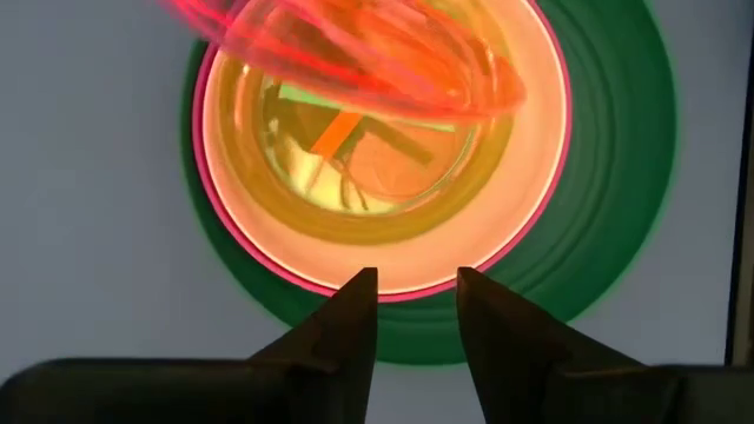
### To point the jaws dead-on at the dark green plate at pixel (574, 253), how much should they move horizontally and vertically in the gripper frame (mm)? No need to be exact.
right: 91 and down: 31

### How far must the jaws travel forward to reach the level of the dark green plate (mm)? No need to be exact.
83

